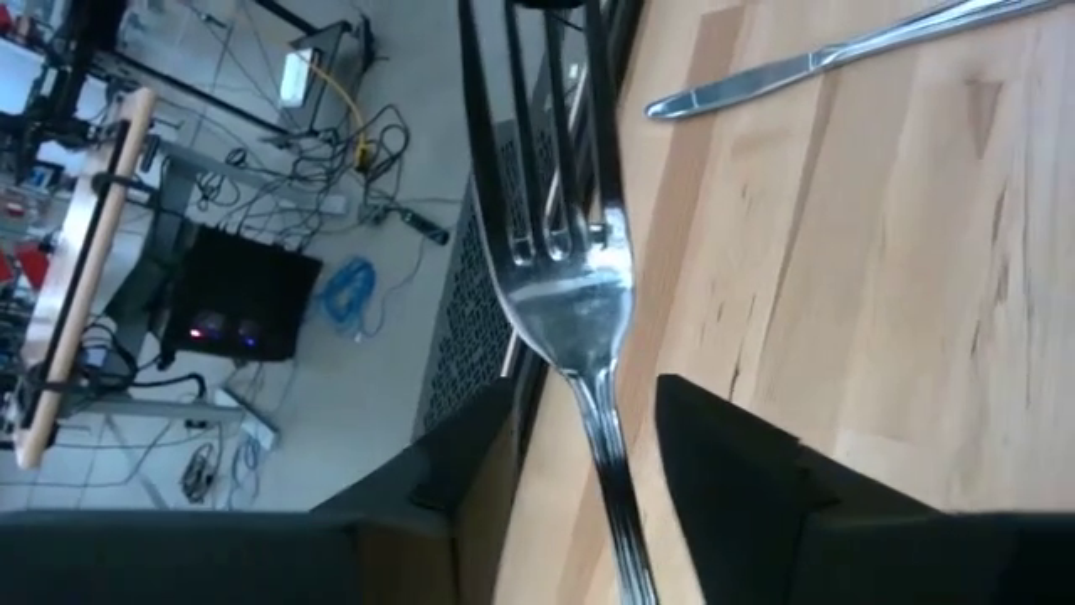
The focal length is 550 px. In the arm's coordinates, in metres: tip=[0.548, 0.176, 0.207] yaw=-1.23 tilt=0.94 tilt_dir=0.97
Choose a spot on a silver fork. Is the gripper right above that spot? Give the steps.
Silver fork: pixel (570, 303)
Spot straight below the gripper: (591, 402)
Gap right in the picture: about 0.003 m
Gap up in the picture: about 0.018 m
Picture right, in the arm's axes = (cos(yaw), sin(yaw)) = (cos(-1.23), sin(-1.23)) = (0.334, -0.942)
Picture up, in the arm's axes = (-sin(yaw), cos(yaw)) = (0.942, 0.334)
Move = gap right * picture right + gap up * picture up = 0.003 * (0.334, -0.942) + 0.018 * (0.942, 0.334) = (0.018, 0.003) m
New position = tip + move = (0.548, 0.176) + (0.018, 0.003) = (0.566, 0.179) m
Length of the move = sqrt(0.018^2 + 0.003^2) = 0.018 m
Lined up (within 0.02 m)? 0.018 < 0.02, so yes
